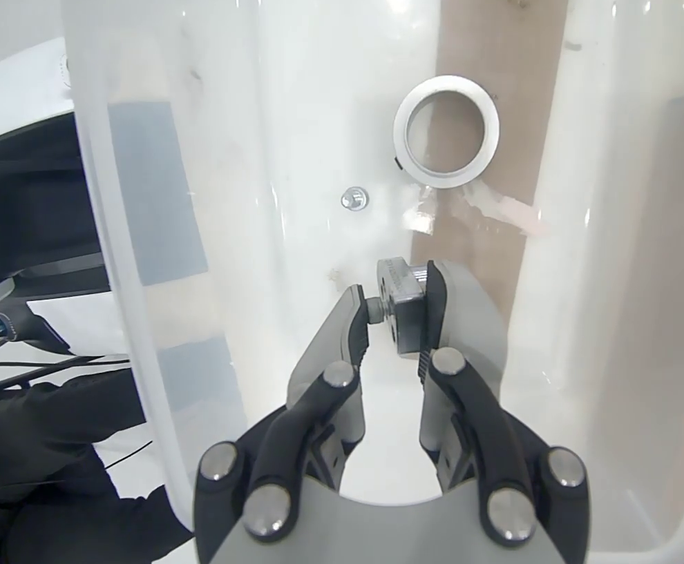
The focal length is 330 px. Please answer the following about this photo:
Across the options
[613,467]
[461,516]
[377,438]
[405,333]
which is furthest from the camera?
[377,438]

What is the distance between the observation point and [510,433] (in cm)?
6.7

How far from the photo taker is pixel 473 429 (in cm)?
6.9

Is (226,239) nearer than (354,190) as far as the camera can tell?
No

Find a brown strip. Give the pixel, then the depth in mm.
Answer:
[499,76], 150 mm

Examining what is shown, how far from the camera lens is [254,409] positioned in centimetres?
23.2

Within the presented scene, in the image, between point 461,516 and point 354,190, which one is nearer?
point 461,516

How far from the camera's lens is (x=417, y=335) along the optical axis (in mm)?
119

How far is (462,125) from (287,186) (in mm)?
96

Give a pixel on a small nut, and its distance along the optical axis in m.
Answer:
[352, 197], 0.181 m

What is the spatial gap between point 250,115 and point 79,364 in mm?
879

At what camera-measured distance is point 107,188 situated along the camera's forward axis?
10.3cm

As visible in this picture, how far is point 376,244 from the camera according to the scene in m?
0.185

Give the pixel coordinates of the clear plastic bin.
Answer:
[144,306]

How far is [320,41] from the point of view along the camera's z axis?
0.535ft

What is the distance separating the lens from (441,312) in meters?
0.104

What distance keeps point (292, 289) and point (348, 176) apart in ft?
0.241

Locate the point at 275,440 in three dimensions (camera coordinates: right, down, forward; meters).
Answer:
(-0.014, 0.034, 0.073)

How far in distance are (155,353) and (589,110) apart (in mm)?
213

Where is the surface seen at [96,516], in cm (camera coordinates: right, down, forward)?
(-52.7, 50.1, 71.2)

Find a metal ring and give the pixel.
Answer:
[446, 129]
